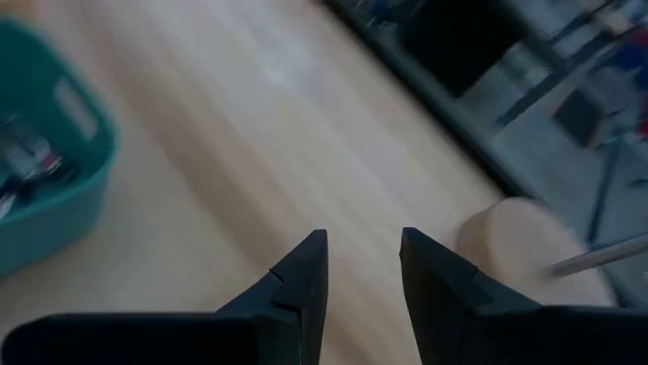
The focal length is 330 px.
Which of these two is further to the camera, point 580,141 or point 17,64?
point 580,141

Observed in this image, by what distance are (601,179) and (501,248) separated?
3134 mm

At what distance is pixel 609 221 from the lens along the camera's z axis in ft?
7.58

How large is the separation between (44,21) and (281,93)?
17.2 cm

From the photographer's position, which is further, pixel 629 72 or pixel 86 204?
pixel 629 72

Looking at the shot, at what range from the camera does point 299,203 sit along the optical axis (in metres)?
0.24

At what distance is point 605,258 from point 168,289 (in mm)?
294

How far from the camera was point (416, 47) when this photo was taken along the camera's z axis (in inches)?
88.49

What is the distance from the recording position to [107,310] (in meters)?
0.16

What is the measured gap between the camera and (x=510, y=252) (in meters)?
0.27

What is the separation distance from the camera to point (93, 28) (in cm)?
24.2

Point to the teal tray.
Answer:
(46, 198)

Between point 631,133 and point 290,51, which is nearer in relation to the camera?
point 290,51

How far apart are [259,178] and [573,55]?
2.86 m

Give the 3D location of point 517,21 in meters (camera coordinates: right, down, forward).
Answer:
(1.105, -0.941, 1.908)

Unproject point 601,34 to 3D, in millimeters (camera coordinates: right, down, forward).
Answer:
(1828, -994, 2194)

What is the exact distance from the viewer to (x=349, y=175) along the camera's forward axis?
27.8cm

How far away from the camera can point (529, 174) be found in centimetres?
215.2
